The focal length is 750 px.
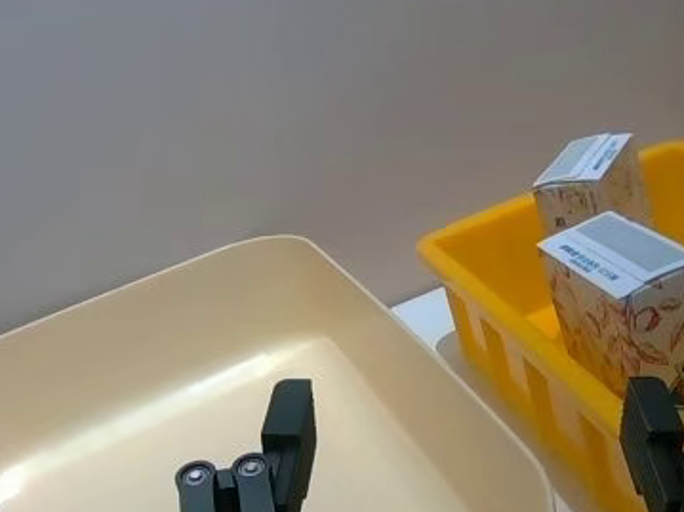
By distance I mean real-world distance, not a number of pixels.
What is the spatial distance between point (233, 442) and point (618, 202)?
24.2 cm

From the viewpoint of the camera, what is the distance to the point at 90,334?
0.46 meters

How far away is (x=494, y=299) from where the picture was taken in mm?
335

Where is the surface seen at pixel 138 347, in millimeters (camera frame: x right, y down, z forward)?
(-120, 55, 468)

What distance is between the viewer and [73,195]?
44.6 cm

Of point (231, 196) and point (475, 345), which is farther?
point (231, 196)

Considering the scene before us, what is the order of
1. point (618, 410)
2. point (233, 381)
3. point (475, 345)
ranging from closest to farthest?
point (618, 410), point (475, 345), point (233, 381)

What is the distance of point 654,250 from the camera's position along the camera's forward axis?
25.2 cm

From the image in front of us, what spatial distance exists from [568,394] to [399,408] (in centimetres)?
11.8

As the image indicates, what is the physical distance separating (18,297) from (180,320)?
0.295ft

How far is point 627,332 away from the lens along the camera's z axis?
0.792ft

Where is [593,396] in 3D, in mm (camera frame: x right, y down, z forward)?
(84, 47, 243)

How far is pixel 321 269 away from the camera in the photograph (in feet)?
1.42

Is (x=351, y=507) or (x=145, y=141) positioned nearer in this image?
(x=351, y=507)

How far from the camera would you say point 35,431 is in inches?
18.17

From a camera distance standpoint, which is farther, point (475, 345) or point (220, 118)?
point (220, 118)

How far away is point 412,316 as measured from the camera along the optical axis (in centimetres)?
49.8

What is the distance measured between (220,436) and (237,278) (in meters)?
0.10

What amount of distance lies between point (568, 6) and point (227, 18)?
0.22 metres

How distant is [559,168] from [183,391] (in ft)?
0.87

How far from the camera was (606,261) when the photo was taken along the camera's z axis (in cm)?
25.9

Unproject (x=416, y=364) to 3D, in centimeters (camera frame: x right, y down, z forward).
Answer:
(3.1, 4.5, 31.0)

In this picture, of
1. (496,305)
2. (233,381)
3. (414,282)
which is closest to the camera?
(496,305)
